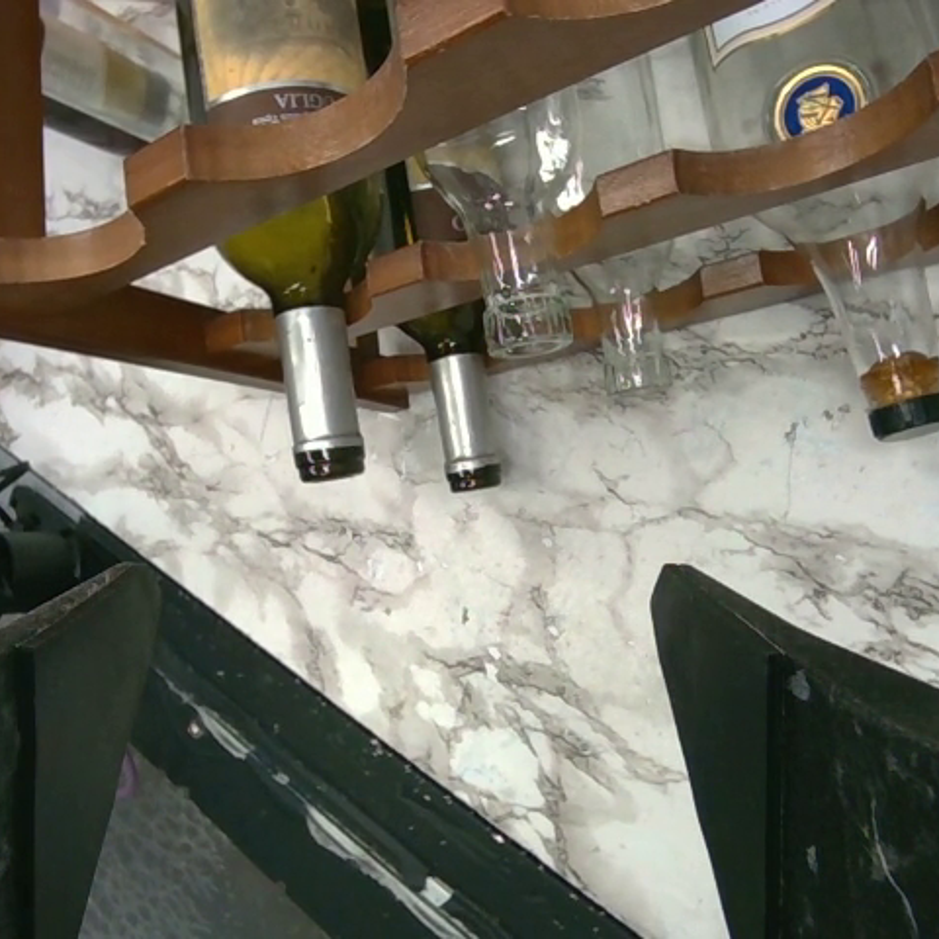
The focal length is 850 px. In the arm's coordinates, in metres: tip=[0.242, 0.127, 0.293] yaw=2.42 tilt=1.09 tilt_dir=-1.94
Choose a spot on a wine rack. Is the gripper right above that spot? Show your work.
Wine rack: pixel (26, 284)
Going straight down, the gripper lands at: (773, 573)
Offset right in the picture ≈ -0.172 m
Offset up in the picture ≈ 0.095 m
Picture right, in the arm's axes = (cos(yaw), sin(yaw)) = (cos(2.42), sin(2.42)) = (-0.751, 0.661)
Picture up, in the arm's axes = (-sin(yaw), cos(yaw)) = (-0.661, -0.751)
Move = offset right × picture right + offset up × picture up = -0.172 × (-0.751, 0.661) + 0.095 × (-0.661, -0.751) = (0.066, -0.185) m
Goal = tip + move = (0.242, 0.127) + (0.066, -0.185) = (0.308, -0.058) m
Length of the move = √(0.066² + (-0.185)²) = 0.196 m
Lined up (within 0.02 m)? 0.196 ≥ 0.02, so no
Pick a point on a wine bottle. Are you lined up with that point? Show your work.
Wine bottle: pixel (274, 59)
Going straight down, the gripper lands at: (773, 573)
Offset right in the picture ≈ -0.127 m
Offset up in the picture ≈ 0.193 m
Picture right, in the arm's axes = (cos(yaw), sin(yaw)) = (cos(2.42), sin(2.42)) = (-0.751, 0.661)
Picture up, in the arm's axes = (-sin(yaw), cos(yaw)) = (-0.661, -0.751)
Move = offset right × picture right + offset up × picture up = -0.127 × (-0.751, 0.661) + 0.193 × (-0.661, -0.751) = (-0.032, -0.229) m
Goal = tip + move = (0.242, 0.127) + (-0.032, -0.229) = (0.210, -0.102) m
Length of the move = √((-0.032)² + (-0.229)²) = 0.231 m
Lined up (within 0.02 m)? 0.231 ≥ 0.02, so no
